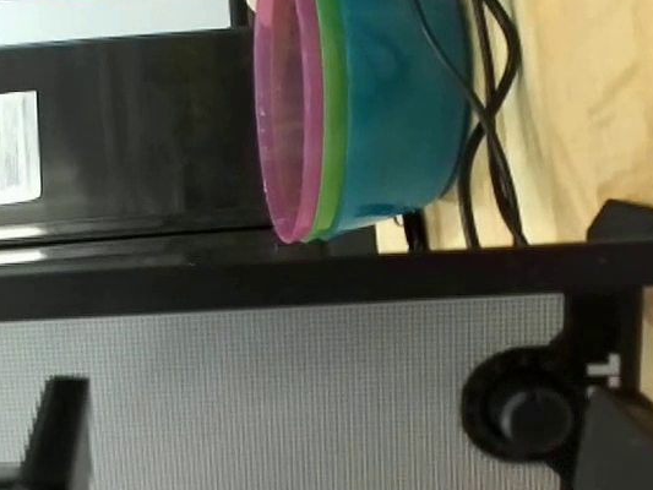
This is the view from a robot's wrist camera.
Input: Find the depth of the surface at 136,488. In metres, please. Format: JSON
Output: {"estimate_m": 0.18}
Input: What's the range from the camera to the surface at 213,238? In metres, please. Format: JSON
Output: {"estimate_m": 2.13}
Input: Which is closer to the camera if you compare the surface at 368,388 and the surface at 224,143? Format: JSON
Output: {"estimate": "surface at 368,388"}
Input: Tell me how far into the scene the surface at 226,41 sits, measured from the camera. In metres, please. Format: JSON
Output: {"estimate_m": 2.20}
